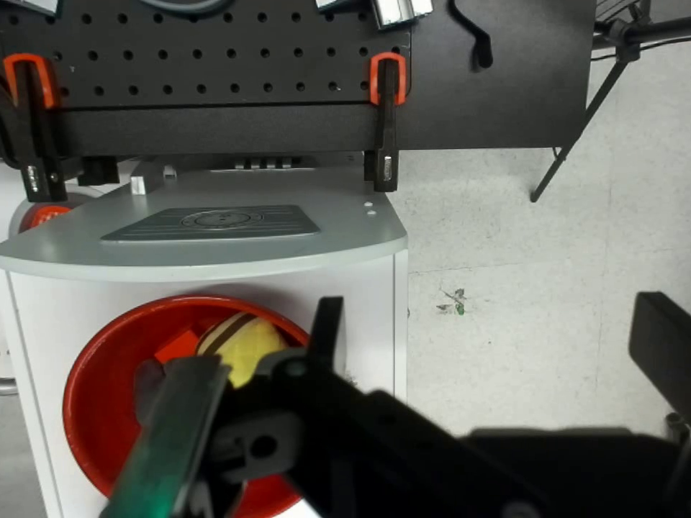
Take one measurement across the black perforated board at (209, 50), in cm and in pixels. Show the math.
True span ≈ 27.8 cm
Edge pixels: (40, 54), (409, 47)
Span in the image = √((409 - 40)² + (54 - 47)²) = 369 px
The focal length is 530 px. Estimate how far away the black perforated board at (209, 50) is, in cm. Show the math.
Depth = focal length × true span / span in the image = 530 × 27.8 / 369 = 39.9 cm
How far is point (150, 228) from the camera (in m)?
0.350
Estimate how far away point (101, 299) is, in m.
0.332
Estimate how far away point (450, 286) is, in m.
1.244
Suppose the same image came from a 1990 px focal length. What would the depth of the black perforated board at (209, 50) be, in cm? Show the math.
Depth = focal length × true span / span in the image = 1990 × 27.8 / 369 = 149.9 cm
